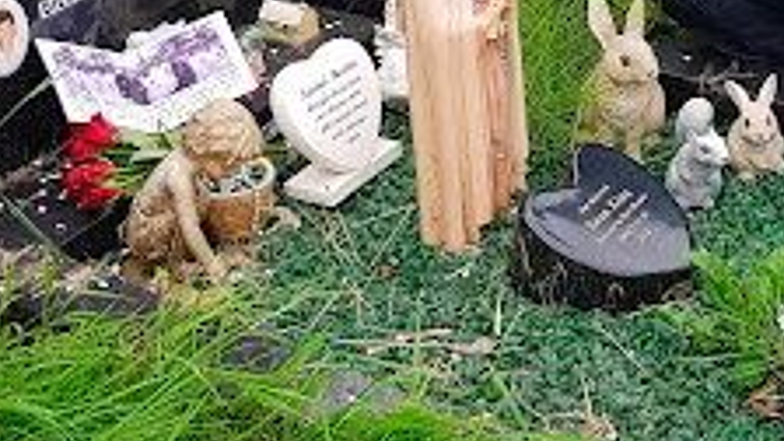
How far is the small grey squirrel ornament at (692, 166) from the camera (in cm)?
381.1
